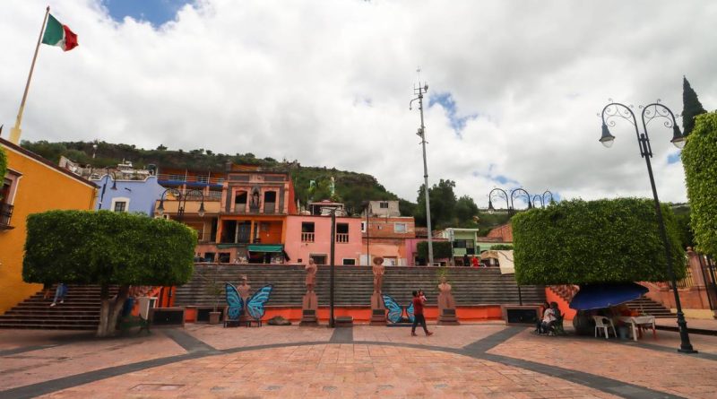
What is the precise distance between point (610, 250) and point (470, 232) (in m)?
28.8

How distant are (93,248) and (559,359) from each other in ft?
46.0

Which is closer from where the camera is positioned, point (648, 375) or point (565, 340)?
point (648, 375)

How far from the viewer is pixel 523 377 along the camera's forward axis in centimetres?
645

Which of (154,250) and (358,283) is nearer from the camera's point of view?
(154,250)

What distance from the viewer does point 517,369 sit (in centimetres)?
712

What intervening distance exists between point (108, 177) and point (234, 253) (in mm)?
14778

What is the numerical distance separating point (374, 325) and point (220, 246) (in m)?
21.7

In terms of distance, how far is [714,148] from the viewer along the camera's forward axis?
744 cm

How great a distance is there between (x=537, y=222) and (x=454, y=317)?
248 inches

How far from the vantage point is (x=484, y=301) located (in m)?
21.6

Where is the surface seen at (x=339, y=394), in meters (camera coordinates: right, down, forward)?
(-0.30, 3.04, 5.38)

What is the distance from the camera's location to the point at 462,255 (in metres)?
38.2

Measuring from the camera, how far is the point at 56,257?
1139 cm

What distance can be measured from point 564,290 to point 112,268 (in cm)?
2154

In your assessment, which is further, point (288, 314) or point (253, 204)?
point (253, 204)

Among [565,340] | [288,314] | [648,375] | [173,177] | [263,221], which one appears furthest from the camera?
[173,177]

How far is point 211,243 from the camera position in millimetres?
33188

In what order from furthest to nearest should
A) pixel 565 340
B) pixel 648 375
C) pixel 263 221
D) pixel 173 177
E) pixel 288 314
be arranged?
pixel 173 177 → pixel 263 221 → pixel 288 314 → pixel 565 340 → pixel 648 375

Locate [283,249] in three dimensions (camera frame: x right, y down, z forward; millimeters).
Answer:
(-7166, 4806, 33125)

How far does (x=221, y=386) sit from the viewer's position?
19.1 feet

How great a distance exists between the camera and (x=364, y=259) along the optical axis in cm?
3531

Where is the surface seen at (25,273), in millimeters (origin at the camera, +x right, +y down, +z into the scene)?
(-11069, 2443, 11500)
